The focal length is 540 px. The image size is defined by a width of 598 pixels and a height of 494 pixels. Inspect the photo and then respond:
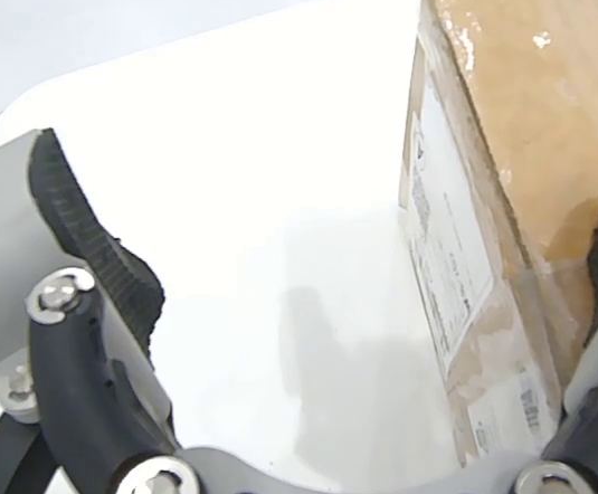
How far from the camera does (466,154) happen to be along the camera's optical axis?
14.5 centimetres

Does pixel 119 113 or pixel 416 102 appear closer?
pixel 416 102

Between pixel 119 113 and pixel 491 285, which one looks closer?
pixel 491 285

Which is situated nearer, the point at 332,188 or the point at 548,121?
the point at 548,121

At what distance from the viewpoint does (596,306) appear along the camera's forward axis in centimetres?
10.6

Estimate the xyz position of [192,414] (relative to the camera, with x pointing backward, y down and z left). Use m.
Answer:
(-0.282, 0.080, 0.051)

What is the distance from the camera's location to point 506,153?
0.13 meters

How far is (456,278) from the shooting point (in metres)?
0.19

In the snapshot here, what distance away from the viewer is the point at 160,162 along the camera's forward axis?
0.33 metres

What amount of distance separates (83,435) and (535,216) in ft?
0.33

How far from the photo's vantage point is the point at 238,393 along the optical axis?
28.2cm

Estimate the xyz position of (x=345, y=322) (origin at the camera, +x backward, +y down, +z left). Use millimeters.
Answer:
(-286, 38, -25)

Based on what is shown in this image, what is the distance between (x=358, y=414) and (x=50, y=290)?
0.21 metres

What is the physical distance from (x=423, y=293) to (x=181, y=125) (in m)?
0.18

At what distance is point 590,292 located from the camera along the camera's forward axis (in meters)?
0.12

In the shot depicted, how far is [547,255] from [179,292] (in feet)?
0.72

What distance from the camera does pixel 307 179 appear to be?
31.5 centimetres

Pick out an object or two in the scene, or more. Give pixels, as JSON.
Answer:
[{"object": "paper label", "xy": [454, 262]}]
